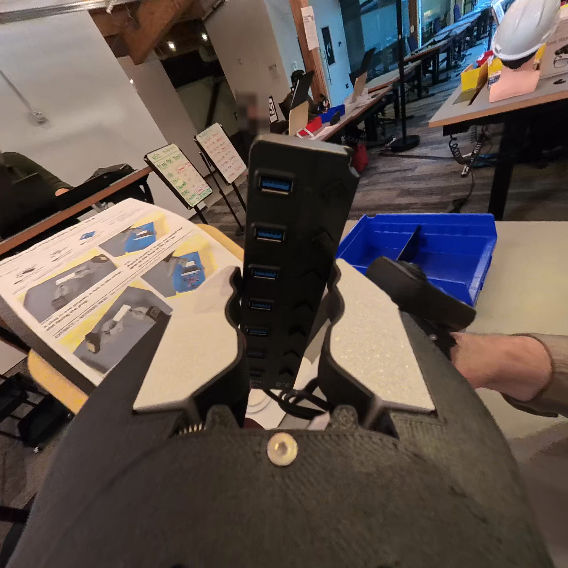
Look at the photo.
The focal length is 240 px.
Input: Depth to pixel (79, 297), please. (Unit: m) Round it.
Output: 0.36 metres.
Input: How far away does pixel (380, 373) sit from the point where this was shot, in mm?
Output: 68 millimetres.
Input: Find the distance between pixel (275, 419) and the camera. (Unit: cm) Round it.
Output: 45 centimetres.
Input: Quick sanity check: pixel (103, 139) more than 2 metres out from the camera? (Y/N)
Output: Y.
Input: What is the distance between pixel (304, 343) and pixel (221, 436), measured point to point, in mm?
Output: 104 millimetres.
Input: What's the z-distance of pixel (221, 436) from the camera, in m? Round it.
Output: 0.05 metres.
